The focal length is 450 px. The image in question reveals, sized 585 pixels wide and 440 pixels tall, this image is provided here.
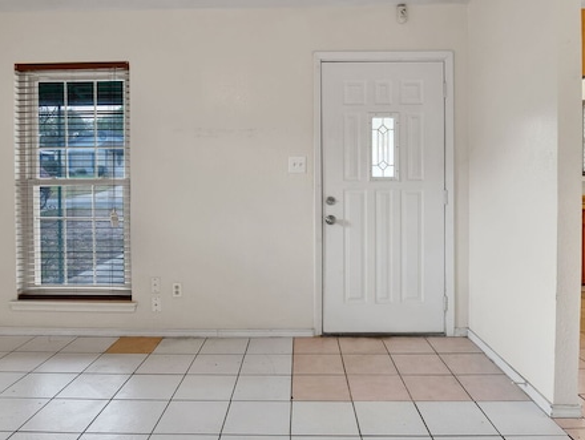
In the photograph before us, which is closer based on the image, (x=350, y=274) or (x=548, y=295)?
(x=548, y=295)

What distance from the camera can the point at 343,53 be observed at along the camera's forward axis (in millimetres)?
3168

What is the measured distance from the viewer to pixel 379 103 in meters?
3.22

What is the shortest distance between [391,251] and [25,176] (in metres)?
2.82

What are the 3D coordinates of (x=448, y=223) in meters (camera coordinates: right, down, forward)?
(1.14, 0.02, 3.29)

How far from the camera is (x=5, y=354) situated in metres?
3.10

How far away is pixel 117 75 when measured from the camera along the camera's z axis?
3256 millimetres

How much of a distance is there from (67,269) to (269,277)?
1565mm

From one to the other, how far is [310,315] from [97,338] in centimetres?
158

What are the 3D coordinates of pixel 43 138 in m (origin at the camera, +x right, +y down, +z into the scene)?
(-1.90, -0.62, 3.37)

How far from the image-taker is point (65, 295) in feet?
11.3

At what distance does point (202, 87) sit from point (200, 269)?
134 cm

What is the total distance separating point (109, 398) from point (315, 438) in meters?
1.15

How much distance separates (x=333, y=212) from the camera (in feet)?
10.9

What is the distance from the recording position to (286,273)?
3.35 m

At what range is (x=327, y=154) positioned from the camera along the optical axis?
3.26m

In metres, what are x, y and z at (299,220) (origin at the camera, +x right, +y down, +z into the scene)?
(0.05, -0.01, 3.31)

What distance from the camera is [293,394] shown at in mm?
2562

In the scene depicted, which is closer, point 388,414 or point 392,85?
point 388,414

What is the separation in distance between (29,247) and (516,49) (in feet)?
11.9

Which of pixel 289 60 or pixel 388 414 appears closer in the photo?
pixel 388 414
